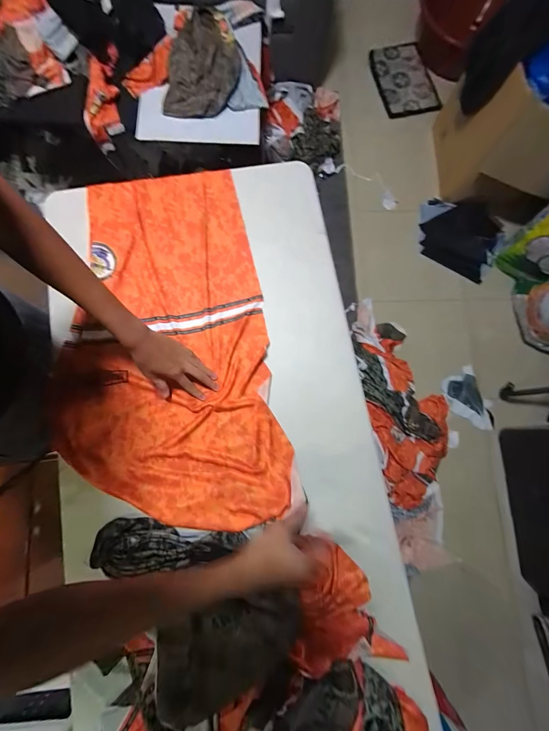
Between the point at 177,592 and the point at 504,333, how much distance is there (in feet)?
5.736

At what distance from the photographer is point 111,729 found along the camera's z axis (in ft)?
1.440

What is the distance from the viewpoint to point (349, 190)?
1.497 m

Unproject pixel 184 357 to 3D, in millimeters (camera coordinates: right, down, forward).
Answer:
(-165, -15, 509)

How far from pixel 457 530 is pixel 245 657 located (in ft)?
4.009

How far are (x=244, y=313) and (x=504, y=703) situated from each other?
1.728 meters

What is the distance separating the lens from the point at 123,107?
99.2 centimetres

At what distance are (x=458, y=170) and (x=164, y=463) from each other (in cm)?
188.2

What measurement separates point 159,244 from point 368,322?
39.91 inches

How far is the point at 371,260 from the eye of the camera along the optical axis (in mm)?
1480

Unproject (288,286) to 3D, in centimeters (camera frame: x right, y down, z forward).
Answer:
(3.4, -19.2, 67.7)

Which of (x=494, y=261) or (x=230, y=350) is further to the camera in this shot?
(x=494, y=261)

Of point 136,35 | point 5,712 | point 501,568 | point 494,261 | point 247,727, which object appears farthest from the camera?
point 494,261

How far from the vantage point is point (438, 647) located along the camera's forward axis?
118.3cm

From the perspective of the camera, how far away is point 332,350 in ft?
1.973

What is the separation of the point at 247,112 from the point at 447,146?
3.571 feet

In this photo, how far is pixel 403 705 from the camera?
0.457m

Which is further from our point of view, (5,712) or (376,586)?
(5,712)

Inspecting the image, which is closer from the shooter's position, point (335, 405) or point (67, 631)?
point (67, 631)

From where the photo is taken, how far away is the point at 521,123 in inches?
43.96

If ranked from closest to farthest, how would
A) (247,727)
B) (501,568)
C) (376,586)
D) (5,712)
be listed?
(247,727) < (376,586) < (5,712) < (501,568)

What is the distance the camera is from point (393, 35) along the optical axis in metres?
1.681

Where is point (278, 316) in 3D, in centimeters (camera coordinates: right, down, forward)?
(0.9, -12.1, 67.9)
